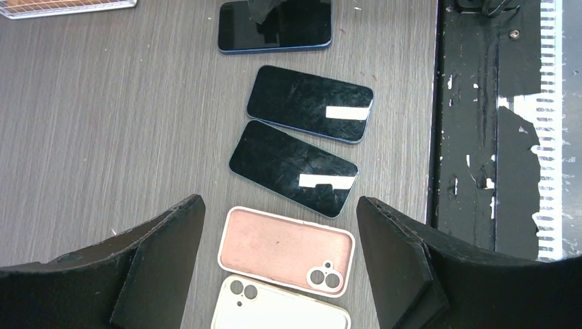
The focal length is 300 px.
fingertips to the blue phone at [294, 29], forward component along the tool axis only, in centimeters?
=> Close to 29.0 centimeters.
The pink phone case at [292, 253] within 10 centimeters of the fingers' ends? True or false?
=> False
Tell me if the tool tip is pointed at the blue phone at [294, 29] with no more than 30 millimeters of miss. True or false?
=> False
